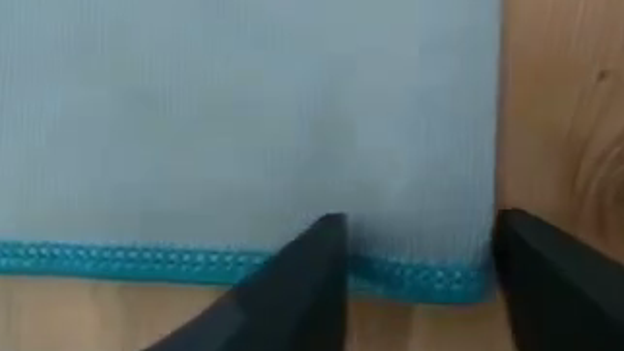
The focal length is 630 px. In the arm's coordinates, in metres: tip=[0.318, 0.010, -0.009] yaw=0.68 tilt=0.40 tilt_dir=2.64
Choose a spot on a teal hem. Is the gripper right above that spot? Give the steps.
Teal hem: at (415, 282)
Where the gripper would land: (420, 240)
Gap right in the picture ≈ 0.000 m
Gap up in the picture ≈ -0.006 m
Picture right, in the arm's axes = (cos(yaw), sin(yaw)) = (cos(0.68), sin(0.68)) = (0.778, 0.629)
Picture up, in the arm's axes = (-sin(yaw), cos(yaw)) = (-0.629, 0.778)
Move = gap right * picture right + gap up * picture up = 0.000 * (0.778, 0.629) + (-0.006) * (-0.629, 0.778) = (0.004, -0.005) m
Target = tip + move = (0.318, 0.010) + (0.004, -0.005) = (0.322, 0.005) m
Length of the move = sqrt(0.004^2 + (-0.005)^2) = 0.006 m
Lined up (within 0.02 m)? 0.006 < 0.02, so yes
